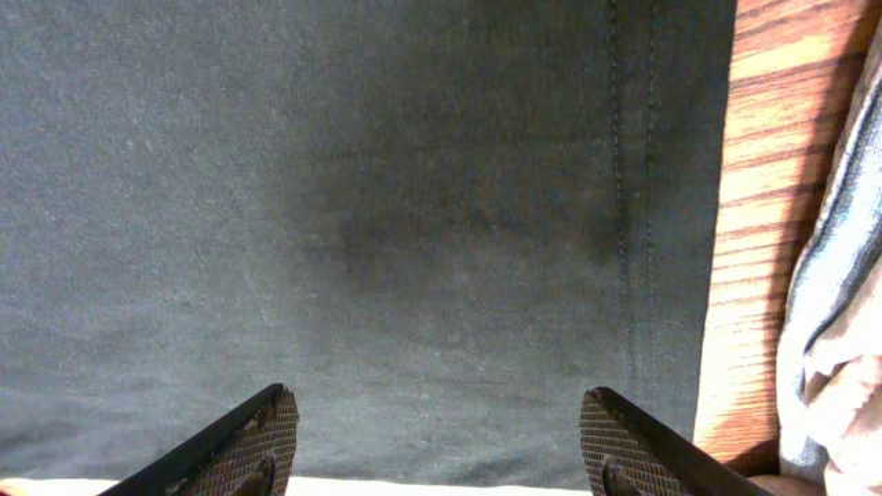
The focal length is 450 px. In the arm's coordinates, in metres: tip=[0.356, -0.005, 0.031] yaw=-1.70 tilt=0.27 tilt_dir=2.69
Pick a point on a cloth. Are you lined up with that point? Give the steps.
Cloth: at (841, 254)
Where the gripper would land: (449, 284)
Error right in the picture ≈ 0.078 m
Error up in the picture ≈ 0.030 m
Picture right, in the arm's axes = (cos(yaw), sin(yaw)) = (cos(-1.70), sin(-1.70)) = (-0.129, -0.992)
Picture up, in the arm's axes = (-sin(yaw), cos(yaw)) = (0.992, -0.129)
Move = error right * picture right + error up * picture up = 0.078 * (-0.129, -0.992) + 0.030 * (0.992, -0.129) = (0.020, -0.081) m
Goal = tip + move = (0.356, -0.005) + (0.020, -0.081) = (0.376, -0.086) m
Length of the move = sqrt(0.020^2 + (-0.081)^2) = 0.083 m
Lined up (within 0.02 m)? 0.083 >= 0.02, so no
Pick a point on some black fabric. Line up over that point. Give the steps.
Black fabric: at (360, 200)
Where the gripper would land: (449, 284)
Error right in the picture ≈ -0.023 m
Error up in the picture ≈ 0.026 m
Picture right, in the arm's axes = (cos(yaw), sin(yaw)) = (cos(-1.70), sin(-1.70)) = (-0.129, -0.992)
Picture up, in the arm's axes = (-sin(yaw), cos(yaw)) = (0.992, -0.129)
Move = error right * picture right + error up * picture up = -0.023 * (-0.129, -0.992) + 0.026 * (0.992, -0.129) = (0.029, 0.019) m
Goal = tip + move = (0.356, -0.005) + (0.029, 0.019) = (0.385, 0.014) m
Length of the move = sqrt(0.029^2 + 0.019^2) = 0.035 m
Lined up before the move (within 0.02 m)? 0.035 >= 0.02, so no
